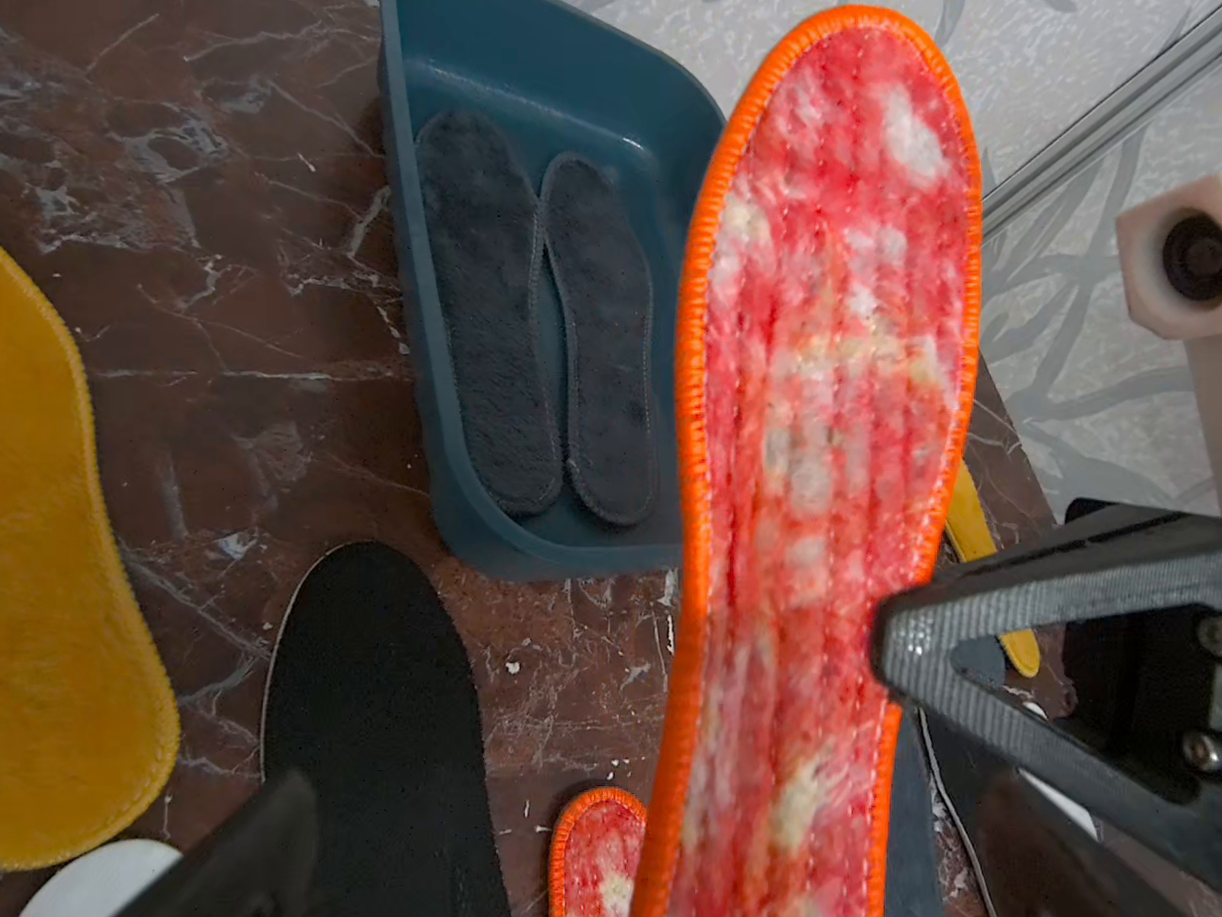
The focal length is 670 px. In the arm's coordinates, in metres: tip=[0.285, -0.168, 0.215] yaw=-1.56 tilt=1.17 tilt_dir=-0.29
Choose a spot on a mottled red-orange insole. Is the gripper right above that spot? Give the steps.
Mottled red-orange insole: at (820, 458)
Spot straight below the gripper: (330, 882)
Gap right in the image ~ 0.032 m
Gap up in the image ~ 0.061 m
Image right, in the arm's axes = (cos(yaw), sin(yaw)) = (cos(-1.56), sin(-1.56)) = (0.011, -1.000)
Image up, in the arm's axes = (-sin(yaw), cos(yaw)) = (1.000, 0.011)
Move = gap right * image right + gap up * image up = 0.032 * (0.011, -1.000) + 0.061 * (1.000, 0.011) = (0.061, -0.031) m
New position = tip + move = (0.285, -0.168) + (0.061, -0.031) = (0.346, -0.199) m
Length of the move = sqrt(0.061**2 + (-0.031)**2) = 0.068 m
Lined up (within 0.02 m)? 0.068 >= 0.02, so no
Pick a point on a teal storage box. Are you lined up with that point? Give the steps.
Teal storage box: at (428, 28)
Spot straight below the gripper: (330, 882)
Gap right in the image ~ -0.061 m (measured in the arm's xy plane; from this camera angle, the point appears right of the landing spot)
Gap up in the image ~ 0.407 m
Image right, in the arm's axes = (cos(yaw), sin(yaw)) = (cos(-1.56), sin(-1.56)) = (0.011, -1.000)
Image up, in the arm's axes = (-sin(yaw), cos(yaw)) = (1.000, 0.011)
Move = gap right * image right + gap up * image up = -0.061 * (0.011, -1.000) + 0.407 * (1.000, 0.011) = (0.406, 0.065) m
New position = tip + move = (0.285, -0.168) + (0.406, 0.065) = (0.691, -0.103) m
Length of the move = sqrt(0.406**2 + 0.065**2) = 0.411 m
Lined up (within 0.02 m)? 0.411 >= 0.02, so no
